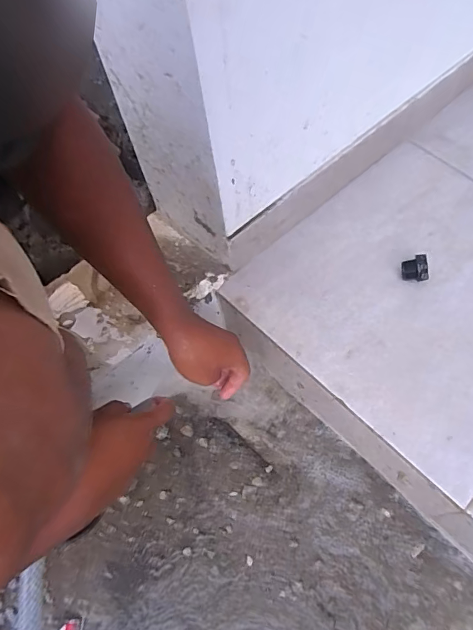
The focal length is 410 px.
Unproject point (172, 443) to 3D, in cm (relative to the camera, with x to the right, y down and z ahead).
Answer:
(-8.6, 19.4, 60.2)

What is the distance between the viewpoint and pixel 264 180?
0.473 metres

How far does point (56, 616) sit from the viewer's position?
1.657 ft

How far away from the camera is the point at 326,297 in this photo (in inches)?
20.34

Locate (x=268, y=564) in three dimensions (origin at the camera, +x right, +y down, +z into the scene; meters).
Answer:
(0.046, 0.331, 0.503)

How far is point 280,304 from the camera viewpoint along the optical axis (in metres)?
0.518

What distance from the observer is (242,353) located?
48.6cm

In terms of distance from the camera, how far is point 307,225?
1.900ft

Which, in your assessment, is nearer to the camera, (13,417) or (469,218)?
(13,417)

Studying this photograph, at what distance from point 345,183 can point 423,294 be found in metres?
0.206

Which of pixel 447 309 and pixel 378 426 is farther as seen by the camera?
pixel 447 309

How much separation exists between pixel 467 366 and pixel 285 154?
1.057ft

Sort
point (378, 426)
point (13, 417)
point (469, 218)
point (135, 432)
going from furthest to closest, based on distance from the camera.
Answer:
1. point (469, 218)
2. point (378, 426)
3. point (135, 432)
4. point (13, 417)

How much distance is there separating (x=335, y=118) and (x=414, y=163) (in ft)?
0.723

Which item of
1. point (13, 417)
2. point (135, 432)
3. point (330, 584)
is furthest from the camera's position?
point (330, 584)

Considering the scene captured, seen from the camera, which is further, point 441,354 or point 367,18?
point 441,354

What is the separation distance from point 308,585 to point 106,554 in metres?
0.272

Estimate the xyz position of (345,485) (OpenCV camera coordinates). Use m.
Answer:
(0.160, 0.244, 0.539)

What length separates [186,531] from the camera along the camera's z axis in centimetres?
53.8

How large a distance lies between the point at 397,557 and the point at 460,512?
152 millimetres

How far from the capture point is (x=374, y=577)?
1.570 feet

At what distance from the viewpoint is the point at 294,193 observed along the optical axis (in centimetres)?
53.5

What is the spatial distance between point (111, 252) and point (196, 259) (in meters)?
0.180
